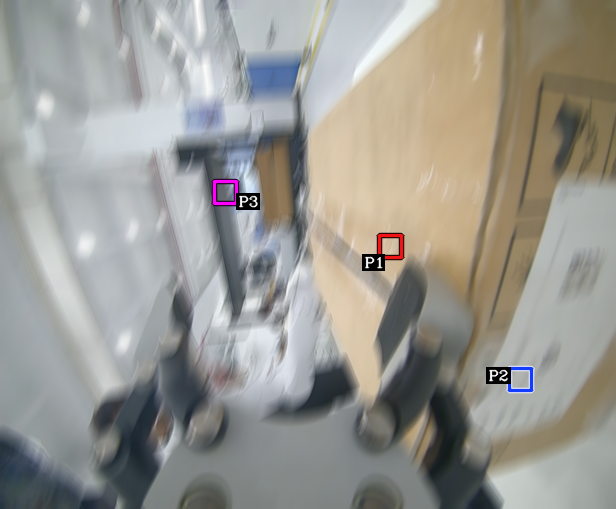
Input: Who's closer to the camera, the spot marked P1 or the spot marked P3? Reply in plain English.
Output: The spot marked P1 is closer.
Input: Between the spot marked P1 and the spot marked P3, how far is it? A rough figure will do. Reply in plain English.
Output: I'd say 41in.
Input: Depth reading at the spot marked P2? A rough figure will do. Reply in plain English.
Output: The depth is 3in.
